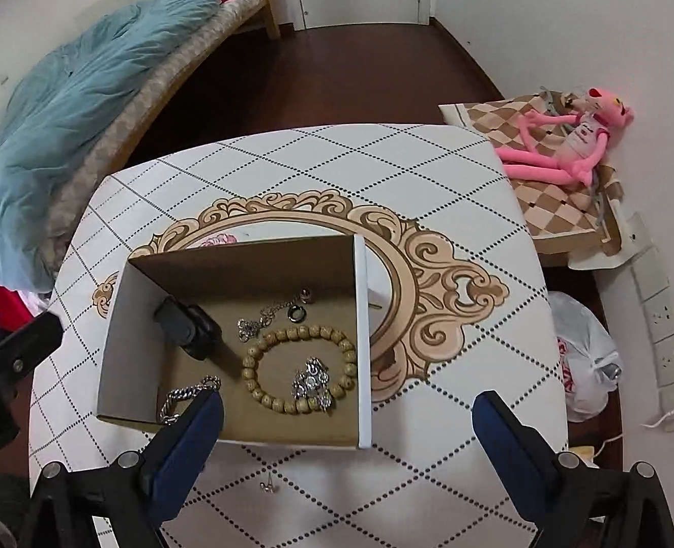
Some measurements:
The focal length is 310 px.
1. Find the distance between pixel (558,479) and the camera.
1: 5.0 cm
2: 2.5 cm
1: 5.0 cm
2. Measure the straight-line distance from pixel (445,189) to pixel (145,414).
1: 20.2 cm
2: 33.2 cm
2: 33.2 cm
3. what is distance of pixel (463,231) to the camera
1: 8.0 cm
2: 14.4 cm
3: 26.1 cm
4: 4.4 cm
3: 26.1 cm
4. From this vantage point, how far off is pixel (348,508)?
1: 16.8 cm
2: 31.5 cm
1: 16.8 cm
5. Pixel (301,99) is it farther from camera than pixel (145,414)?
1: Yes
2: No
1: Yes
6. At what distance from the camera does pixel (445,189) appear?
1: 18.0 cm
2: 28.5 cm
2: 28.5 cm
